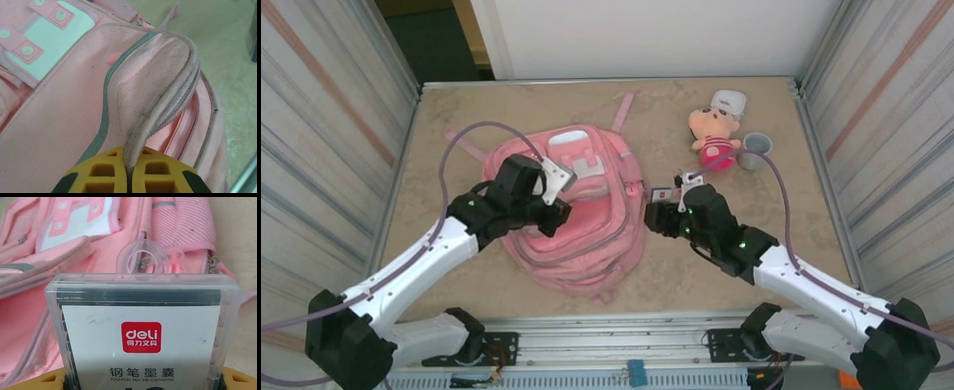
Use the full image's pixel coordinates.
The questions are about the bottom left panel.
Quick one: the spot at pixel x=215, y=210 nearer the lens than the spot at pixel x=213, y=330?
Answer: no
Measure the straight-line distance from the spot at pixel x=22, y=377 to the spot at pixel x=215, y=210. Report lengths in inches. No need to be exact.
Answer: about 12 inches
From where this photo was taken, how far away is the spot at pixel x=96, y=330 in inches? No need to be exact.
Answer: about 3 inches
Which one is farther, camera-wise: the spot at pixel x=22, y=377 or the spot at pixel x=195, y=385?
Answer: the spot at pixel x=22, y=377
What distance is there between the spot at pixel x=96, y=330 and the spot at pixel x=146, y=231 in inches? No need to be exact.
Answer: about 7 inches
Range to the spot at pixel x=146, y=231 in inches? No need to be exact.
Answer: about 9 inches
